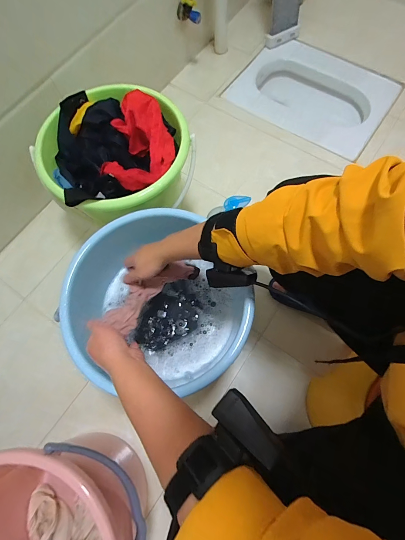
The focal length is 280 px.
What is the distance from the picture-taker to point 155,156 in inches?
22.79

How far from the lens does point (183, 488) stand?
0.231m

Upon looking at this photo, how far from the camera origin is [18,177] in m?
0.750

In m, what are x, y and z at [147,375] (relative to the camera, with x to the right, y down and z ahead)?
(-0.064, 0.123, 0.320)

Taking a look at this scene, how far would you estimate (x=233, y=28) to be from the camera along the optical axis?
3.353 ft

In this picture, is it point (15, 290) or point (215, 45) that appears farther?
point (215, 45)

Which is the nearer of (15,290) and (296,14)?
(15,290)

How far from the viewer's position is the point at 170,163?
573 mm

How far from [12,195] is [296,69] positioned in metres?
1.086

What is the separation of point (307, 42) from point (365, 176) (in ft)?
3.914

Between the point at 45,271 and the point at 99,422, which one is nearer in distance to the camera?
the point at 99,422

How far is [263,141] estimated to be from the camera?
93.9 cm

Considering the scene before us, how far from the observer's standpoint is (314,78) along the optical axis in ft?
3.445

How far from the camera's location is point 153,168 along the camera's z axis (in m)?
0.574

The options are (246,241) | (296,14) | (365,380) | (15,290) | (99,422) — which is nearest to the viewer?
(246,241)

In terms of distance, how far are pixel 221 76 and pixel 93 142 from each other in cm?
67.0

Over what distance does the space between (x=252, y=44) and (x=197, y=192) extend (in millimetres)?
661

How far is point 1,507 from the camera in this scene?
0.566m

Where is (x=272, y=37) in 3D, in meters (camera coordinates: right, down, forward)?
(0.262, -0.872, 1.032)

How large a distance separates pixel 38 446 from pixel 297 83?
143.2 centimetres

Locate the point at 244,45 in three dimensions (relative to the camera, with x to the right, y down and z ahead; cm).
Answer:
(16.1, -85.4, 104.4)

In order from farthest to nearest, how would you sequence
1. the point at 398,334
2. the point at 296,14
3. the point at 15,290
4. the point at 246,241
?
the point at 296,14
the point at 15,290
the point at 398,334
the point at 246,241

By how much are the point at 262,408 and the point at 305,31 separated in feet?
4.620
